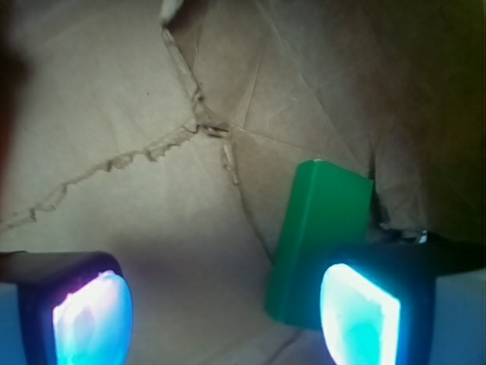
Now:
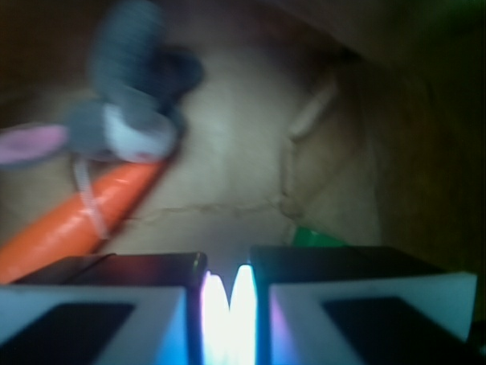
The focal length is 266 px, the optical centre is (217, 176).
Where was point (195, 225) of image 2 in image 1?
[109, 194]
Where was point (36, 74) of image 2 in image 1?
out of view
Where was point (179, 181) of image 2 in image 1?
[70, 148]
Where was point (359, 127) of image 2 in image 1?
[259, 18]
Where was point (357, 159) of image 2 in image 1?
[271, 53]
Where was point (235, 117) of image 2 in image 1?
[111, 54]
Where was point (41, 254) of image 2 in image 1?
out of view
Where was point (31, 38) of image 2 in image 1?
out of view
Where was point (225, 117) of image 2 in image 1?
[99, 58]
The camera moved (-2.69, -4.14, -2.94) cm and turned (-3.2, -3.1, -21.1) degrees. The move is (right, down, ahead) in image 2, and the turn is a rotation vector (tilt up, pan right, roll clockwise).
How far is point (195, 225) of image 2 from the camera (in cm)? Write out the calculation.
Same point in image 1: (109, 194)
Lens distortion: small
Without the rotation = (109, 194) rotated by (3.2, 3.1, 21.1) degrees = (128, 143)
Shift in y = 143 − 225 = -82 px
Pixels from centre = 143 − 176 = -33 px
Depth = (focal length × move down − pixels from centre × move ahead) / shift = (266 × (-4.14) − (-33) × (-2.94)) / (-82) = (-1101.24 − 97.02) / (-82) = -1198.26 / (-82) = 14.6 cm
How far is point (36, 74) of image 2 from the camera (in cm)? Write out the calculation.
Same point in image 1: out of view, so can't triangulate
Depth by eye ≈ 13.0 cm
